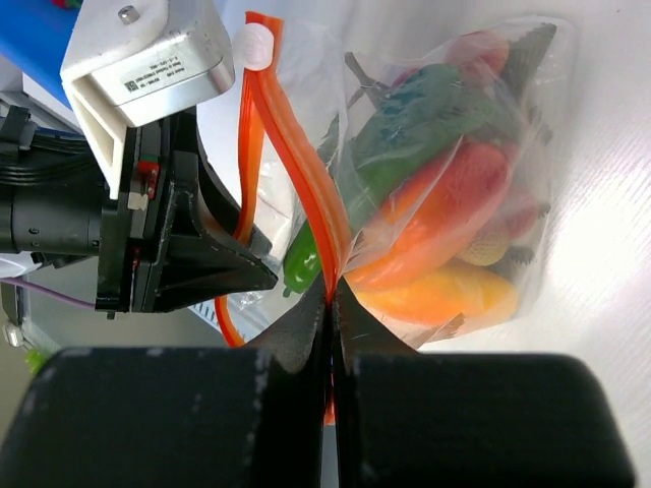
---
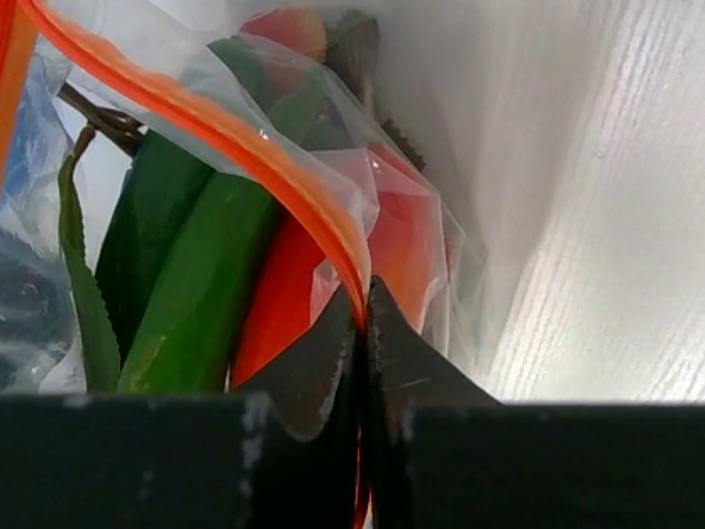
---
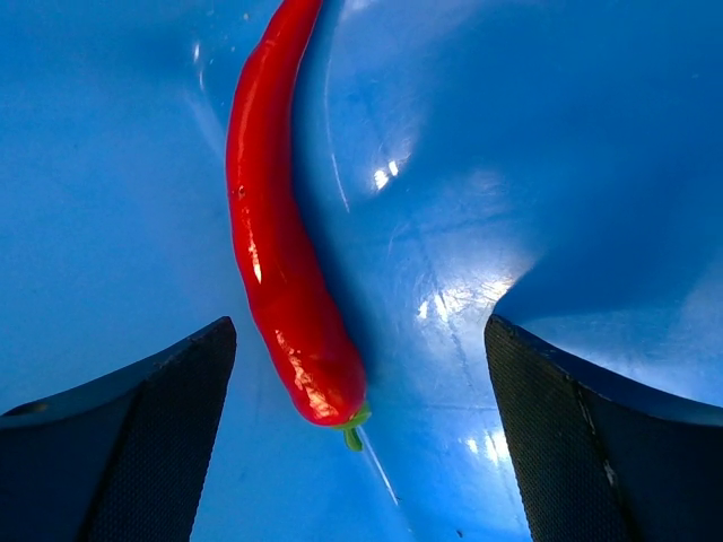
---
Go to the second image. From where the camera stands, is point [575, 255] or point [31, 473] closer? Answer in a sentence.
The nearer to the camera, of point [575, 255] and point [31, 473], is point [31, 473].
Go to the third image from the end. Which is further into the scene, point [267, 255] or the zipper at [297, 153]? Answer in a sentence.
Between point [267, 255] and the zipper at [297, 153], the more distant from the lens is point [267, 255].
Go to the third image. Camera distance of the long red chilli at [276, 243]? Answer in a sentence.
Seen from the camera, the long red chilli at [276, 243] lies at a depth of 15.2 centimeters.
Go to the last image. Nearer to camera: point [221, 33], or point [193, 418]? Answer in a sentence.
Point [221, 33] and point [193, 418] differ in depth, and the closer of them is point [193, 418].
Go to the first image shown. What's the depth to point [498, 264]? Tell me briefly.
Along the camera's viewing axis, point [498, 264] is 30.5 centimeters out.
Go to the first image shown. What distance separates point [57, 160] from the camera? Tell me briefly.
The camera is separated from point [57, 160] by 17.5 centimeters.
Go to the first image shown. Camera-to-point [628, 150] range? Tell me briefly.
The range from the camera to point [628, 150] is 26.9 centimeters.
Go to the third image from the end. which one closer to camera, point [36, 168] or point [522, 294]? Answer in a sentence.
For point [36, 168] versus point [522, 294], closer to the camera is point [36, 168].
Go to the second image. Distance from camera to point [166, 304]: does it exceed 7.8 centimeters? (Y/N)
Y
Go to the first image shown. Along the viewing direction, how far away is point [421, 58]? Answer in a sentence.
Relative to the camera, point [421, 58] sits at a depth of 31.9 centimeters.
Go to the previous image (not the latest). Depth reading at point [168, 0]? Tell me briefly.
The camera is separated from point [168, 0] by 31.4 centimeters.
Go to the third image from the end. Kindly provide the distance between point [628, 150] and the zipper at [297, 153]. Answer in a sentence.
The direct distance between point [628, 150] and the zipper at [297, 153] works out to 26.1 centimeters.
